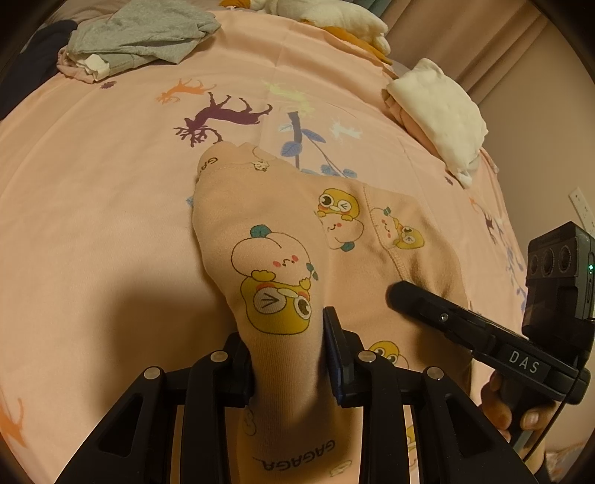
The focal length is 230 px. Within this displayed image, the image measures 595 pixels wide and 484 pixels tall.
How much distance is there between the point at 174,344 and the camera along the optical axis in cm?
10.0

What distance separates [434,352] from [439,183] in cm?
34.2

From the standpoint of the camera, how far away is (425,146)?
41.2cm

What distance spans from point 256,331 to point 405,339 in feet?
0.312

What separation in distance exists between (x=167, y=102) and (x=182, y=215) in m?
0.164

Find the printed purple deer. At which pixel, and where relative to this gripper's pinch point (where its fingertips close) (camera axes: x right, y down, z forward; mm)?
[220, 114], offset (-80, -183, 69)

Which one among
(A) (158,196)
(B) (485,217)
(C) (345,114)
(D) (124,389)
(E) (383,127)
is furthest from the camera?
(B) (485,217)

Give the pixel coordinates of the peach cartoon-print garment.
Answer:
(283, 238)

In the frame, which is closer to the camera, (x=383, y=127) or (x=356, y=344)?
(x=356, y=344)

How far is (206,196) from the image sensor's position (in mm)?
117

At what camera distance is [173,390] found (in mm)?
62

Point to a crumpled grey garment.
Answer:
(137, 38)

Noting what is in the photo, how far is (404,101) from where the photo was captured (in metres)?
0.357

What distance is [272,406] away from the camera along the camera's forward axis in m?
0.074

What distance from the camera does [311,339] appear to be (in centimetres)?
8.6

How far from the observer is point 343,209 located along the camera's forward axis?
160mm

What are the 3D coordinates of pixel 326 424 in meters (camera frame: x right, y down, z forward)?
(0.013, 0.073, 0.078)

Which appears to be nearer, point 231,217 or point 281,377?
point 281,377

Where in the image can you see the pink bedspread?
[93, 194]

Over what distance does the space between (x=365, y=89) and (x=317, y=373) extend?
508mm

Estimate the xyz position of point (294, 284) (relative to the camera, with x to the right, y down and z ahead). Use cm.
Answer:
(-0.1, 1.2, 9.5)
